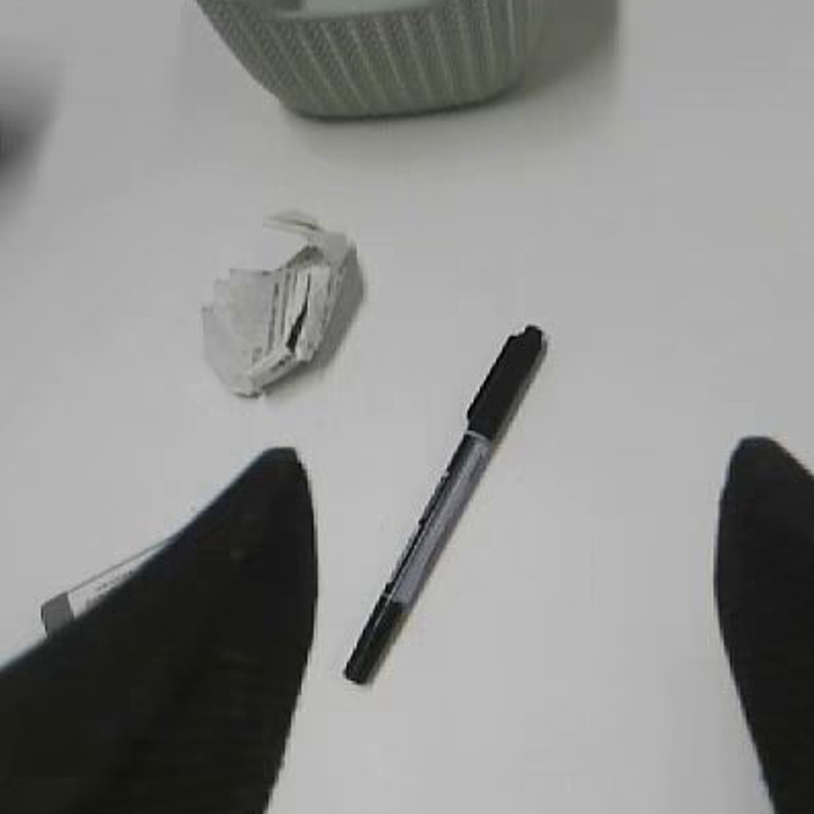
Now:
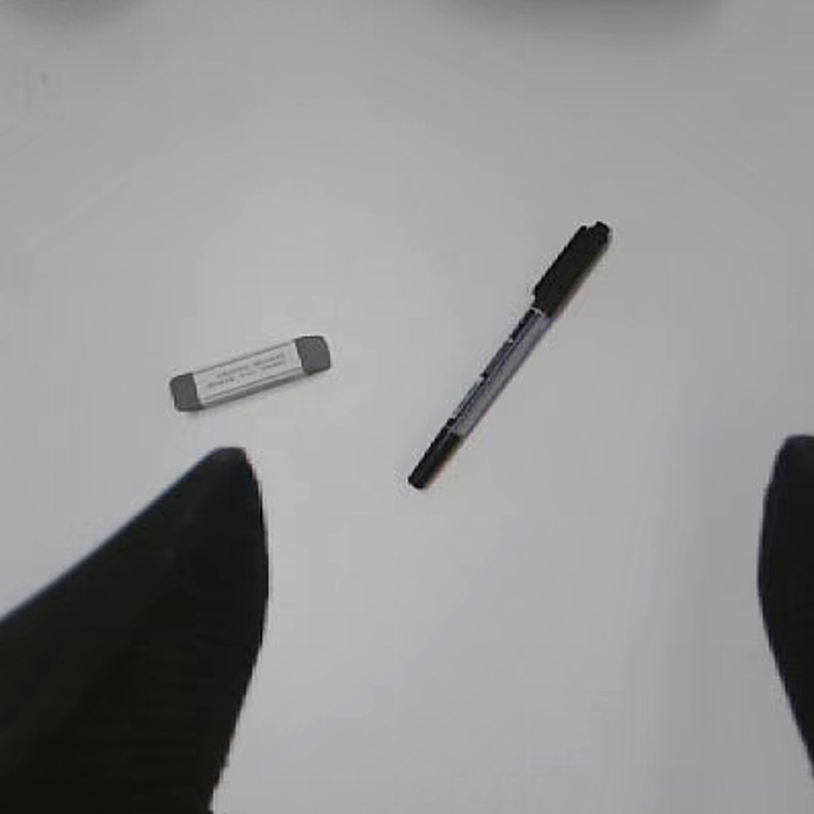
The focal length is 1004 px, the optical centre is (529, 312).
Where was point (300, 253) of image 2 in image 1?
[194, 435]
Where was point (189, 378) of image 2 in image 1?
[63, 599]
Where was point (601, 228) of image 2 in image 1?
[533, 333]
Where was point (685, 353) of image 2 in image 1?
[657, 452]
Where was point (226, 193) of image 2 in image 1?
[108, 389]
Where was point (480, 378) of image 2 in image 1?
[418, 526]
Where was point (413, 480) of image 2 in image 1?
[350, 674]
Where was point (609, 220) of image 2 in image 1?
[540, 326]
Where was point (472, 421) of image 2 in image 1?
[415, 582]
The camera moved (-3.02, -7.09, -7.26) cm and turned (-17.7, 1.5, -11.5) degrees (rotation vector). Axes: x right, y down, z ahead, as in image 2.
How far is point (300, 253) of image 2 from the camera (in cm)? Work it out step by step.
Match in image 1: (194, 435)
Lens distortion: small
Corrected for the turn = (194, 435) rotated by (17.7, -1.5, 11.5) degrees = (171, 49)
Parallax in y = 49 − 253 = -204 px
Pixels from centre = 49 − 312 = -263 px
Depth = (focal length × move down − pixels from centre × move ahead) / parallax = (1004 × (-7.09) − (-263) × (-7.26)) / (-204) = (-7118.36 − 1909.38) / (-204) = -9027.74 / (-204) = 44.3 cm
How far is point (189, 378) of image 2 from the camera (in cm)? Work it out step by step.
Match in image 1: (63, 599)
Lens distortion: small
Corrected for the turn = (63, 599) rotated by (17.7, -1.5, 11.5) degrees = (26, 186)
Parallax in y = 186 − 378 = -192 px
Pixels from centre = 186 − 312 = -126 px
Depth = (focal length × move down − pixels from centre × move ahead) / parallax = (1004 × (-7.09) − (-126) × (-7.26)) / (-192) = (-7118.36 − 914.76) / (-192) = -8033.12 / (-192) = 41.8 cm
